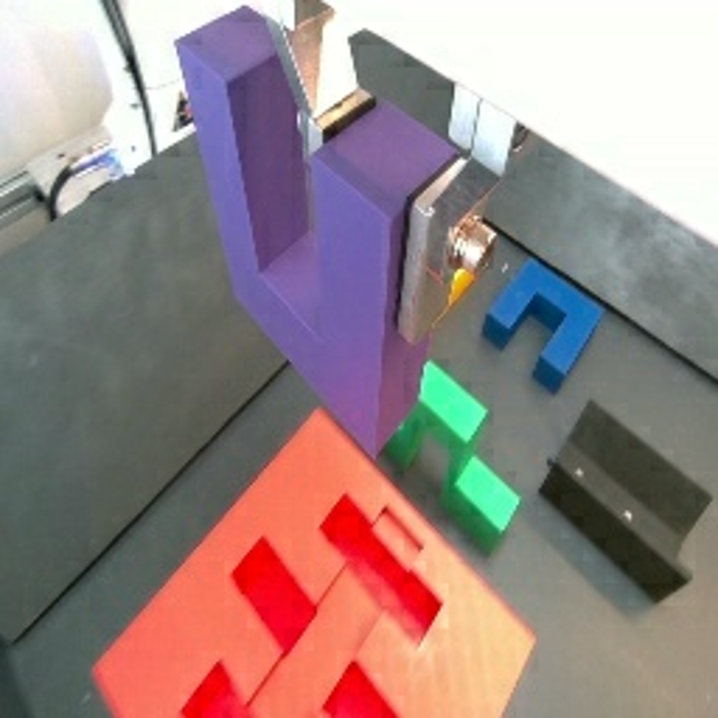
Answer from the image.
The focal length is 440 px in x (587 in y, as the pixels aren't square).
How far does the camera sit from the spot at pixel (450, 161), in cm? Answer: 13.1 cm.
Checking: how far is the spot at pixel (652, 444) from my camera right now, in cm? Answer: 46.3 cm.
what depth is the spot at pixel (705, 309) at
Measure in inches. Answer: 19.7 in.
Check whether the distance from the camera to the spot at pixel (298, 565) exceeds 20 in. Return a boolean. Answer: False
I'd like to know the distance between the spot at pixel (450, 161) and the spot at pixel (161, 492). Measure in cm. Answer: 39.9 cm.
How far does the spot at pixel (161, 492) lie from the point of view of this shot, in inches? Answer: 17.1 in.
